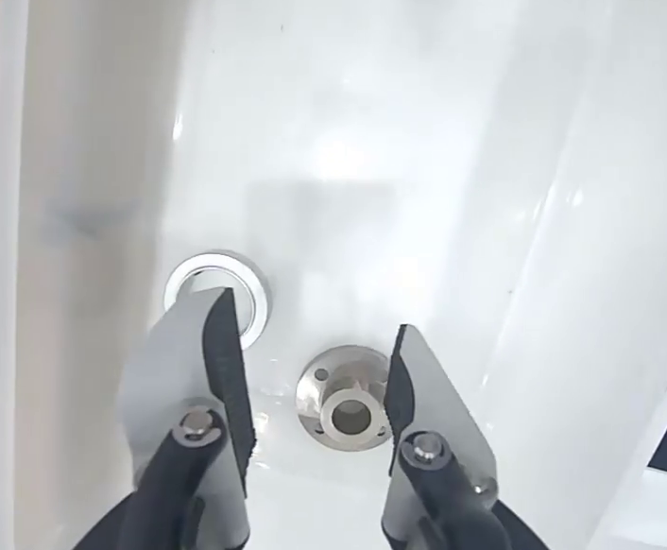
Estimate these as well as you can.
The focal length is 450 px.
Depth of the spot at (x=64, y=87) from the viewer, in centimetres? ~14 centimetres
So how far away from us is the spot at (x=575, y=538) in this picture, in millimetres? ~236 millimetres
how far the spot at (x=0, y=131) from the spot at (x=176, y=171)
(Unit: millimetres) ~93 millimetres
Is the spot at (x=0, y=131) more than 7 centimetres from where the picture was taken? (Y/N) Y
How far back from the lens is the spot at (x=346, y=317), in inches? ~9 inches
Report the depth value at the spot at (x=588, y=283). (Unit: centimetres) ~21 centimetres
